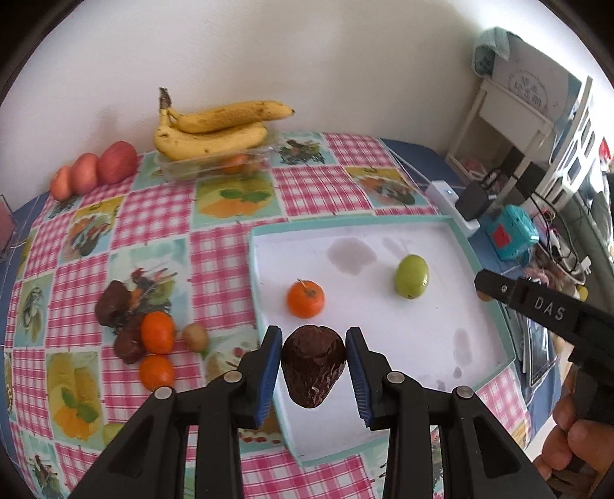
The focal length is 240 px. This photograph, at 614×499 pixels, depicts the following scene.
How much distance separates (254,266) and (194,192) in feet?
0.56

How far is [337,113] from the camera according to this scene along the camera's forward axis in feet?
1.33

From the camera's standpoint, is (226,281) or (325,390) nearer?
(325,390)

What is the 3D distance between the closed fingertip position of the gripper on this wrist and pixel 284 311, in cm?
9.8

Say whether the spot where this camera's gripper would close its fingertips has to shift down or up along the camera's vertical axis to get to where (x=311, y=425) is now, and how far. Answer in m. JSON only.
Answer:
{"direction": "down", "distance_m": 0.101}

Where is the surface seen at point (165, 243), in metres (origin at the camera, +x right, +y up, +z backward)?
(-0.173, 0.032, -0.241)

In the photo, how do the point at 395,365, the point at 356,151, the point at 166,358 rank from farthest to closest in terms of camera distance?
1. the point at 356,151
2. the point at 395,365
3. the point at 166,358

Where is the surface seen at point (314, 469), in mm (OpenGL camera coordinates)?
(3, -175, -153)

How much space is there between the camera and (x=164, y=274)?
0.23 meters

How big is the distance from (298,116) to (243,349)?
1.386 ft

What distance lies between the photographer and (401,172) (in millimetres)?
403

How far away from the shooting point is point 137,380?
16.4cm

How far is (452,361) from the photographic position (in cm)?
22.0

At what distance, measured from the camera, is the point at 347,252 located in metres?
0.27

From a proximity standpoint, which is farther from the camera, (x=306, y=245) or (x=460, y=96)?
(x=460, y=96)

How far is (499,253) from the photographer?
333mm

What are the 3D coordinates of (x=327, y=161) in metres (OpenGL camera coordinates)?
(0.028, 0.190, -0.379)

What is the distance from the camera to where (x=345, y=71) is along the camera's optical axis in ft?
1.07

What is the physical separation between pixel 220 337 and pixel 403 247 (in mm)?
243

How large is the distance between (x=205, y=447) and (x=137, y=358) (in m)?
0.18

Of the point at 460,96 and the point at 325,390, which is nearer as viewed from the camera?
the point at 325,390

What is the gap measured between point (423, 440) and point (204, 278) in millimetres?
238

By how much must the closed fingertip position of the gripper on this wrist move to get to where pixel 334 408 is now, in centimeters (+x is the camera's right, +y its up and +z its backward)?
(2.1, -8.8, -5.4)

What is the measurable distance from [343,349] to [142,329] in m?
0.17

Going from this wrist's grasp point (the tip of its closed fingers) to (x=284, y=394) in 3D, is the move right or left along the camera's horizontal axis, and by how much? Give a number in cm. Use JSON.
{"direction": "left", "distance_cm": 2.3}

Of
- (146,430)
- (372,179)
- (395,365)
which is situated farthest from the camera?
(372,179)

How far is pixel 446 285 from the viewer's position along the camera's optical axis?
27.1cm
